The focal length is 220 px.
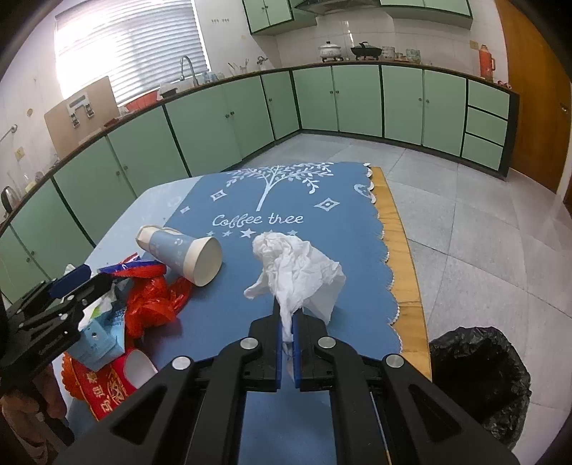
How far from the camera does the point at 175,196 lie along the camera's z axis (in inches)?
15.71

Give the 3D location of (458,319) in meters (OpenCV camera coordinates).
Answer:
(0.605, 0.265, 0.563)

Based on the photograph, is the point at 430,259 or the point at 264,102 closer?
the point at 430,259

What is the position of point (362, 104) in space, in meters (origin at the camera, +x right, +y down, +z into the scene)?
(0.674, -1.236, 1.587)

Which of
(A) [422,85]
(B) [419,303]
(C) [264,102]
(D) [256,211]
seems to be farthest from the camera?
(C) [264,102]

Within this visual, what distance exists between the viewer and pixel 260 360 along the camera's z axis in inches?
2.85

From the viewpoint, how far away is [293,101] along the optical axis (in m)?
1.957

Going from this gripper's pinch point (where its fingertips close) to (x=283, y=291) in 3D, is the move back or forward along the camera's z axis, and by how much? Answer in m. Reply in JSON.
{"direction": "back", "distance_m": 0.019}

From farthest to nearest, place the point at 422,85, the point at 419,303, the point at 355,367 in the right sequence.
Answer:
the point at 422,85
the point at 419,303
the point at 355,367

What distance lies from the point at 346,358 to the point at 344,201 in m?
0.240

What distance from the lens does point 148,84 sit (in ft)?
4.118

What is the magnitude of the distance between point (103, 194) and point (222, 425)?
1531 mm

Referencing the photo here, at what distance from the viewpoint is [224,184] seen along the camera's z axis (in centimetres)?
38.5

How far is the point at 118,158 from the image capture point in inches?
39.34

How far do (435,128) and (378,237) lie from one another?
5.855 ft

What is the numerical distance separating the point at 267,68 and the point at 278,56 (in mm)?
372

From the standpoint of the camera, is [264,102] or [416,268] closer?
[416,268]

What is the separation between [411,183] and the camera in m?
1.185

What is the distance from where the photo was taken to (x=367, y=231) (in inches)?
9.33

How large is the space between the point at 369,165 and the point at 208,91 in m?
1.509

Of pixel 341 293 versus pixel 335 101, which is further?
pixel 335 101

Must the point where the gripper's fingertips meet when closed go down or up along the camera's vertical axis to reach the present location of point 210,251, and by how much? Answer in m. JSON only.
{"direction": "up", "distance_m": 0.029}

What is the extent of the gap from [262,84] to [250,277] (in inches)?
79.52

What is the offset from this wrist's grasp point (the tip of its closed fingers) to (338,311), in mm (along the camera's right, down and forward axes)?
(42, 21, 47)

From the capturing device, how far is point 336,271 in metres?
0.126

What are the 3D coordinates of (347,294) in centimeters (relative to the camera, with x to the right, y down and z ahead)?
(5.4, 4.5, 18.7)

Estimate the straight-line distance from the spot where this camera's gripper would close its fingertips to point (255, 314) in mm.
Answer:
70
